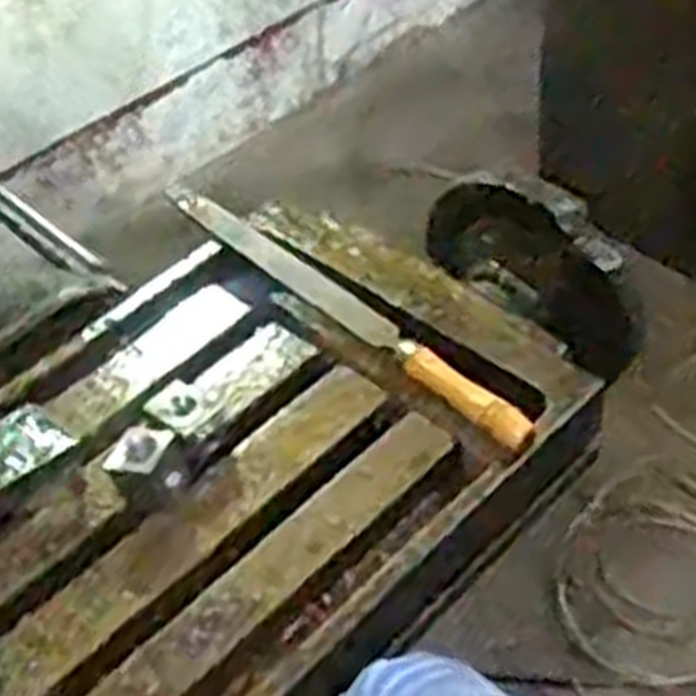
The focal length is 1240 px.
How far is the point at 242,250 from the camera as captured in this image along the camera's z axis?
71.2 centimetres

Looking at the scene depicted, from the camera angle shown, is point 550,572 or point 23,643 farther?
point 550,572

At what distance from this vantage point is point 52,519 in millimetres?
590

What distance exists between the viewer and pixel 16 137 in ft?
6.433

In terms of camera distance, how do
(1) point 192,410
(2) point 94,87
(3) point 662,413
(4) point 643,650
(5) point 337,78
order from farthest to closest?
(5) point 337,78, (2) point 94,87, (3) point 662,413, (4) point 643,650, (1) point 192,410

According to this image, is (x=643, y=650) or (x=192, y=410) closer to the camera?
(x=192, y=410)

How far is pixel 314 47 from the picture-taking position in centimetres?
226.4

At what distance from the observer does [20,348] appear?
2.190 feet

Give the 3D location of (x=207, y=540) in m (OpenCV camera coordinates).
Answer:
(-0.065, 0.089, 0.574)

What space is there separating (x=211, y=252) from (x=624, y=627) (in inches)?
38.48

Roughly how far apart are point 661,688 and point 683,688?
0.026 m

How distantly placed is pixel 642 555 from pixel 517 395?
0.970 meters

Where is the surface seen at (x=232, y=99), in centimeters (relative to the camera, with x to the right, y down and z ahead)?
(-20.6, -44.5, 220.7)

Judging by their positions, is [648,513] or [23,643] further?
[648,513]

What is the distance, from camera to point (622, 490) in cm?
155.4

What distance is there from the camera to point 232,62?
2.170 m

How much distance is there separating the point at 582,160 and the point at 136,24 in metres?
0.765

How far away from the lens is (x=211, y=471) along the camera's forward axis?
1.971 ft

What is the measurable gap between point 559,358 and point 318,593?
0.174 metres

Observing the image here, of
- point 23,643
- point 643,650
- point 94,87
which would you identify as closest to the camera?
point 23,643

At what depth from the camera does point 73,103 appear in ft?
6.453

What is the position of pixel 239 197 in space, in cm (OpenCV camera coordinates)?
(-18.9, -26.2, 215.1)

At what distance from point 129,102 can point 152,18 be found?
14.3 centimetres
